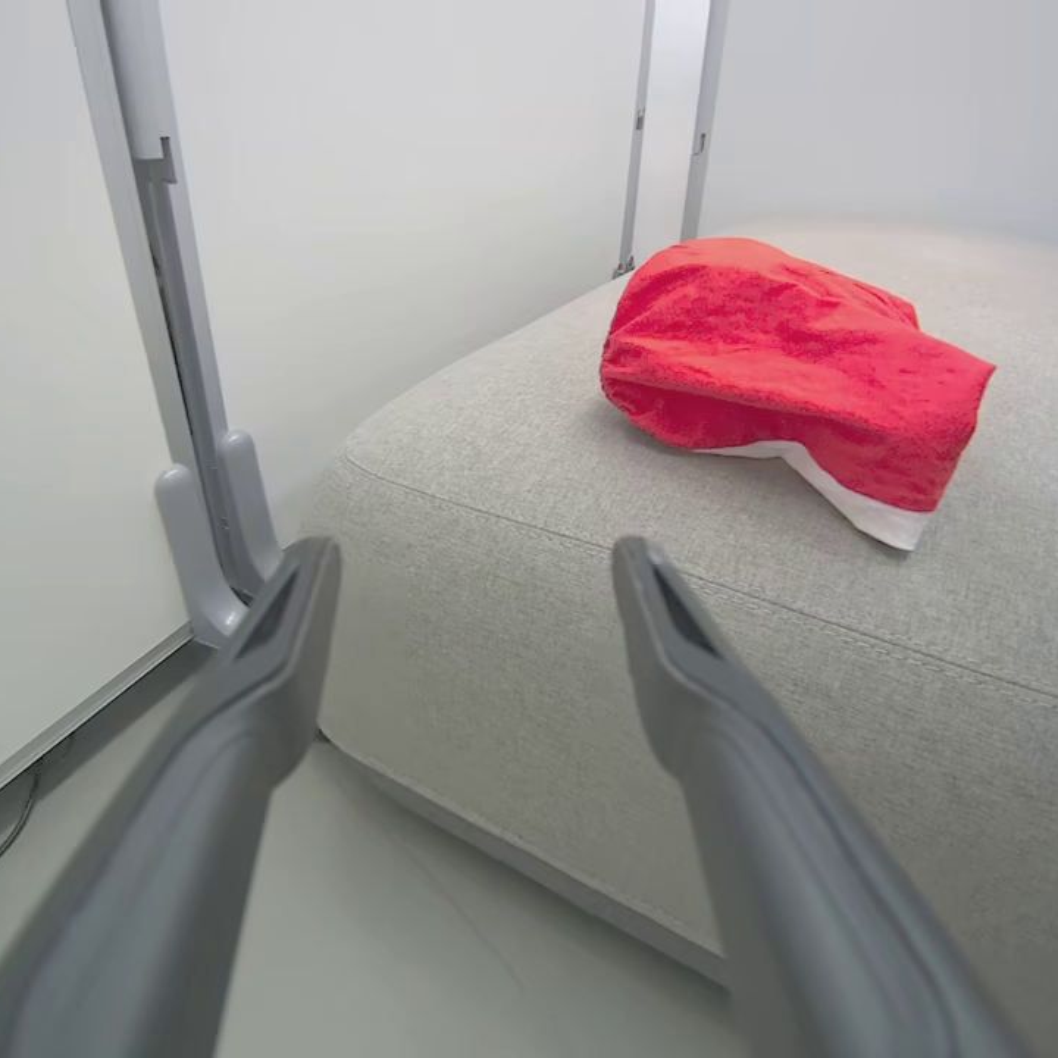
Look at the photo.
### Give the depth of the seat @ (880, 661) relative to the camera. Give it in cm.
Its depth is about 29.9 cm.

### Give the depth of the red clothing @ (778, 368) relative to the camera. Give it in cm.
Its depth is about 34.2 cm.

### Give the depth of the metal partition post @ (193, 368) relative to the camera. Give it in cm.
Its depth is about 63.6 cm.

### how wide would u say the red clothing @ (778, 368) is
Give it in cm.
About 11.0 cm.

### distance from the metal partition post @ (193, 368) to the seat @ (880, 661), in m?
Around 0.579 m.

